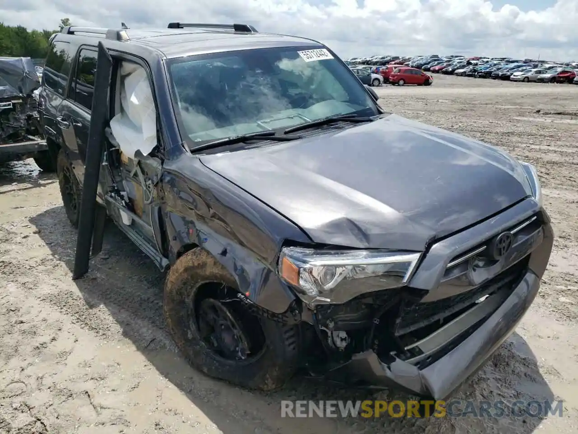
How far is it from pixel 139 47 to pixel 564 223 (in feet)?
15.5

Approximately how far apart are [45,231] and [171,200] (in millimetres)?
3304

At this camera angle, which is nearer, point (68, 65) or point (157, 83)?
point (157, 83)

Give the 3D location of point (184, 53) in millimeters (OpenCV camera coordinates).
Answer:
(-716, -1117, 3256)

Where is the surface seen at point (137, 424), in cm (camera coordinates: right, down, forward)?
(-83, 115, 264)

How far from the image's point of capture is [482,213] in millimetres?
2342

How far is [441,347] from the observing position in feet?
7.34

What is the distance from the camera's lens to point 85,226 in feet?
13.1

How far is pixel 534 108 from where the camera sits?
52.0 ft

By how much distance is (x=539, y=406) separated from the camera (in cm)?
271

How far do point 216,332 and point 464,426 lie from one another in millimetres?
1470

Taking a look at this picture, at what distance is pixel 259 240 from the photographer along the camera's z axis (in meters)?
2.20

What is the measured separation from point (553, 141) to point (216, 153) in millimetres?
9216

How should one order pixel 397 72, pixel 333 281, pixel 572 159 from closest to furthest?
pixel 333 281
pixel 572 159
pixel 397 72

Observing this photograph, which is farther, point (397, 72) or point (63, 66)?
point (397, 72)

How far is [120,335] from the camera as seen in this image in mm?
3443

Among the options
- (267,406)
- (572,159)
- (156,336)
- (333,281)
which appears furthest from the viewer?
(572,159)

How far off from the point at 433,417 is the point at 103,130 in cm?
303

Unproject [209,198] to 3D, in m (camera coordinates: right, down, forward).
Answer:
(-0.42, -0.10, 2.50)

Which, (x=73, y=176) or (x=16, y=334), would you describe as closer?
(x=16, y=334)

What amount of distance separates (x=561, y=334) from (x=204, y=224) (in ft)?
8.53

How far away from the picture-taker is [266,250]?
2166 millimetres

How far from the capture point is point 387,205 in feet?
7.41
